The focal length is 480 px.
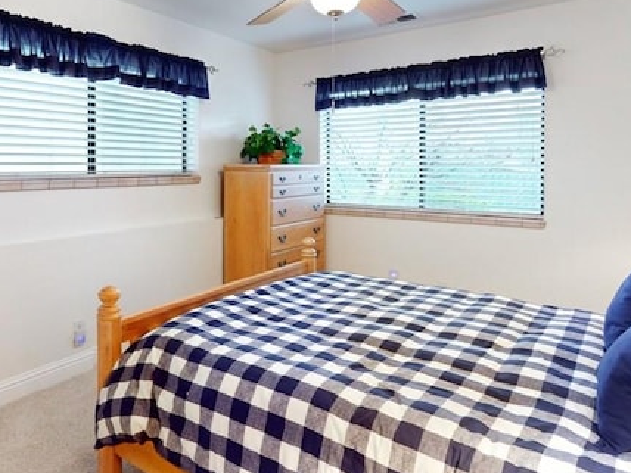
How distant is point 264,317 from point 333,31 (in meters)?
2.76

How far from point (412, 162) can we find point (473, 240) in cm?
83

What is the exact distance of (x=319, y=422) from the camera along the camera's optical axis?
142 centimetres

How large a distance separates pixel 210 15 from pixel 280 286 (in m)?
2.19

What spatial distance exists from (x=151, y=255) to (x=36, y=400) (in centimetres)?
115

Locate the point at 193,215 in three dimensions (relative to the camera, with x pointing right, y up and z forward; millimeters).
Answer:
(-993, 172, 3903)

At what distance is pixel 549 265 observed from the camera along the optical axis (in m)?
3.54

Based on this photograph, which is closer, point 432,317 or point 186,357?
point 186,357

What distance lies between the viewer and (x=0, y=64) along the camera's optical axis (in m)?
2.54

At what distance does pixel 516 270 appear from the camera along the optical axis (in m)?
3.65

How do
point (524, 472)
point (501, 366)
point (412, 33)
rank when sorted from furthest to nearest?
point (412, 33)
point (501, 366)
point (524, 472)

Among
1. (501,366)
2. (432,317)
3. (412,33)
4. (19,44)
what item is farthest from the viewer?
(412,33)

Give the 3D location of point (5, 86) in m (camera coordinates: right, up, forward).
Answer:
(-1.77, 0.86, 2.67)

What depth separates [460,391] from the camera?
1484 millimetres

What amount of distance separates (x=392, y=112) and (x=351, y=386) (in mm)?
3103

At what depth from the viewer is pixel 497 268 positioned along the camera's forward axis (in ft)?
12.2

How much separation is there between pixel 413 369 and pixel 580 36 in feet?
9.33

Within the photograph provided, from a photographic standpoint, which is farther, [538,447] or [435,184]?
[435,184]

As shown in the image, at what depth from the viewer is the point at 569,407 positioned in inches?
55.3

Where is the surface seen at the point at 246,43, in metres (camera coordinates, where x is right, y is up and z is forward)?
(-0.62, 1.75, 4.26)

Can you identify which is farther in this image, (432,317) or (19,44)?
(19,44)

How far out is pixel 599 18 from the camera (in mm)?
3185

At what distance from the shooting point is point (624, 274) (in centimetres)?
330
